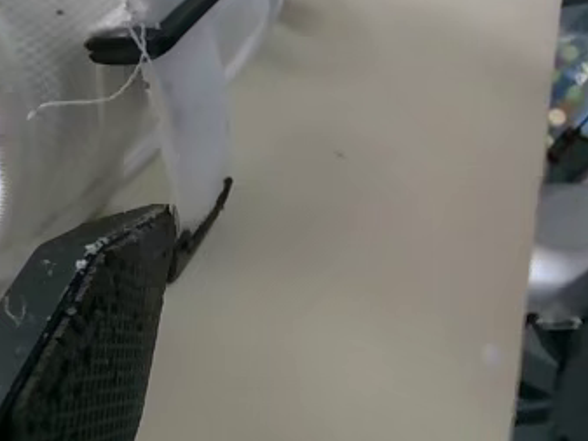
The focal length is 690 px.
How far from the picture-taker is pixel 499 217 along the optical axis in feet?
0.629

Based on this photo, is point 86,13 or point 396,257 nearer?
point 86,13

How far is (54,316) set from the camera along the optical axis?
0.068 m

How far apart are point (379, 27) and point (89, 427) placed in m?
0.174

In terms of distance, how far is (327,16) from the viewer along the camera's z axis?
0.687 feet

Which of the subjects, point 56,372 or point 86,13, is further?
point 86,13

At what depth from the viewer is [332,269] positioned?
162mm

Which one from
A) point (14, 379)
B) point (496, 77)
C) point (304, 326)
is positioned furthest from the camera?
point (496, 77)

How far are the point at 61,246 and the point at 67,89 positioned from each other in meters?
0.025

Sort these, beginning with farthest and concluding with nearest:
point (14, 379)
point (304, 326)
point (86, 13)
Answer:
point (304, 326) > point (86, 13) > point (14, 379)

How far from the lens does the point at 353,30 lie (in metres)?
0.211

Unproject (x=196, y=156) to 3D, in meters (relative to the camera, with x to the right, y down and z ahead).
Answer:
(-0.015, -0.010, 0.110)

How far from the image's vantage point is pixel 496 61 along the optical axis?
232 millimetres

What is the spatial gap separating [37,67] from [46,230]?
25 mm

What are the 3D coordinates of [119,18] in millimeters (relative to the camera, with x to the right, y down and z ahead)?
(-24, -29, 97)

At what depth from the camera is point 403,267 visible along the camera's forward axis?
6.69 inches

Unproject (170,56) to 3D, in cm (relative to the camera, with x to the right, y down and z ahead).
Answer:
(-1.7, -2.3, 9.6)

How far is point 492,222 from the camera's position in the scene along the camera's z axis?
0.624 feet

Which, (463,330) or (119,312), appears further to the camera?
(463,330)

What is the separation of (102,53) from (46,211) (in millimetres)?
24

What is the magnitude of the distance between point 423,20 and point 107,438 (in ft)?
0.623

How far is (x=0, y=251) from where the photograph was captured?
95mm

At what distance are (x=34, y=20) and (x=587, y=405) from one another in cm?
28.2
